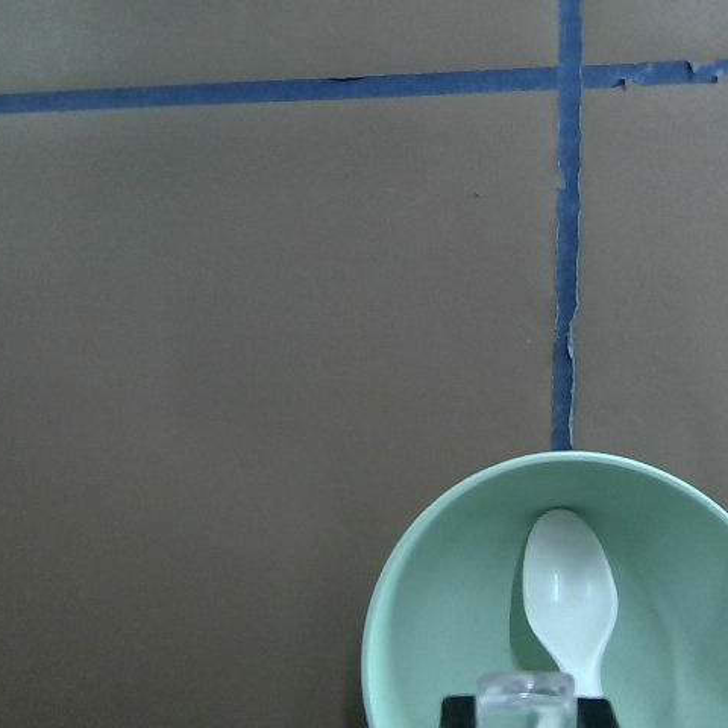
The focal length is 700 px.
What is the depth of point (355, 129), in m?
0.304
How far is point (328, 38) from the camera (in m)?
0.309
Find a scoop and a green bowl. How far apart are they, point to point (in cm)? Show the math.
Scoop: pixel (566, 575), depth ≈ 25.6 cm
Green bowl: pixel (704, 652), depth ≈ 24.2 cm
Offset across the image ≈ 5.1 cm
Depth offset = 25.6 - 24.2 = 1.4 cm
Distance = √(offset across the image² + depth offset²) = √(5.1² + 1.4²) = 5.3 cm
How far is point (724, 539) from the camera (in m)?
0.217
